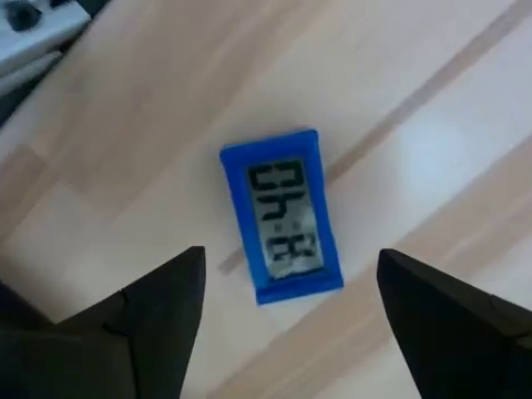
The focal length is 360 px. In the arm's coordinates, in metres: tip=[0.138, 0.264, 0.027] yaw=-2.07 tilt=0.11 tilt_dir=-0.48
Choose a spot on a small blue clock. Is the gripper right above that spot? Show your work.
Small blue clock: pixel (273, 165)
Going straight down, the gripper lands at: (286, 230)
Gap right in the image ≈ -0.005 m
Gap up in the image ≈ 0.026 m
Image right, in the arm's axes = (cos(yaw), sin(yaw)) = (cos(-2.07), sin(-2.07)) = (-0.479, -0.878)
Image up, in the arm's axes = (-sin(yaw), cos(yaw)) = (0.878, -0.479)
Move = gap right × image right + gap up × image up = -0.005 × (-0.479, -0.878) + 0.026 × (0.878, -0.479) = (0.025, -0.008) m
Target = tip + move = (0.138, 0.264) + (0.025, -0.008) = (0.163, 0.256) m
Length of the move = √(0.025² + (-0.008)²) = 0.026 m
Lined up (within 0.02 m)? 0.026 ≥ 0.02, so no
